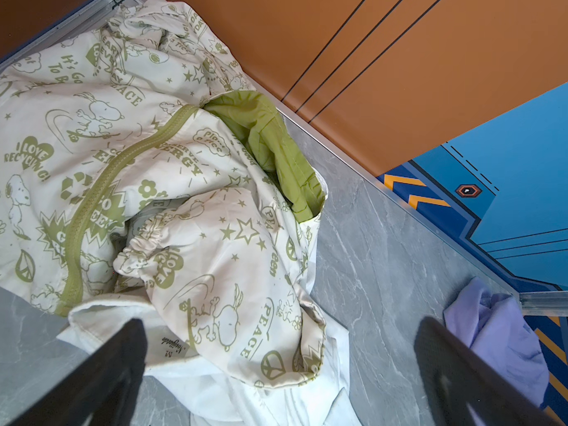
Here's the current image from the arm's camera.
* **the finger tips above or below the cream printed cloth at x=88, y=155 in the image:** below
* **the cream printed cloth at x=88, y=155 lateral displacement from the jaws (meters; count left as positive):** 0.195
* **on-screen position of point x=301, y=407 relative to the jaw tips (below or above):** below
